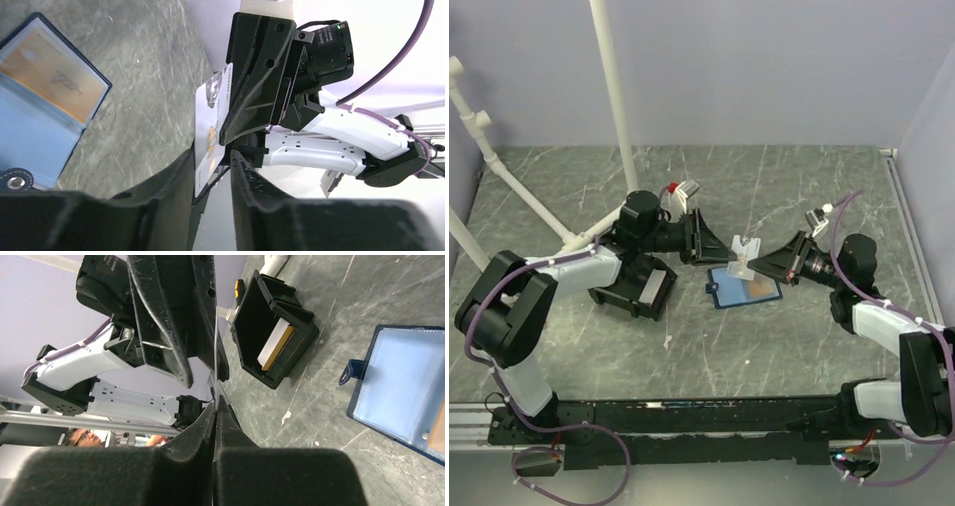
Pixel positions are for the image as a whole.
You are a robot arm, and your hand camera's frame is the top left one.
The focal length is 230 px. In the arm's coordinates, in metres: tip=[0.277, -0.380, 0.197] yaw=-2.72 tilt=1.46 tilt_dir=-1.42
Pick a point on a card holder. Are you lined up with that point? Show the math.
Card holder: at (36, 132)
Going straight down, the gripper lands at: (204, 154)
Offset right in the picture ≈ -0.021 m
Offset up in the picture ≈ 0.030 m
Picture right, in the arm's axes = (cos(yaw), sin(yaw)) = (cos(-2.72), sin(-2.72)) = (-0.912, -0.409)
Picture up, in the arm's axes = (-sin(yaw), cos(yaw)) = (0.409, -0.912)
Move = offset right × picture right + offset up × picture up = -0.021 × (-0.912, -0.409) + 0.030 × (0.409, -0.912) = (0.031, -0.019) m
Goal = tip + move = (0.277, -0.380) + (0.031, -0.019) = (0.308, -0.399) m
Length of the move = √(0.031² + (-0.019)²) = 0.036 m
Lined up (within 0.02 m)? 0.036 ≥ 0.02, so no
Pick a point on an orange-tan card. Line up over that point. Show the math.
Orange-tan card: at (52, 78)
Going straight down, the gripper lands at: (204, 154)
Offset right in the picture ≈ -0.026 m
Offset up in the picture ≈ 0.084 m
Picture right, in the arm's axes = (cos(yaw), sin(yaw)) = (cos(-2.72), sin(-2.72)) = (-0.912, -0.409)
Picture up, in the arm's axes = (-sin(yaw), cos(yaw)) = (0.409, -0.912)
Move = offset right × picture right + offset up × picture up = -0.026 × (-0.912, -0.409) + 0.084 × (0.409, -0.912) = (0.058, -0.066) m
Goal = tip + move = (0.277, -0.380) + (0.058, -0.066) = (0.335, -0.446) m
Length of the move = √(0.058² + (-0.066)²) = 0.088 m
Lined up to begin with (within 0.02 m)? 0.088 ≥ 0.02, so no
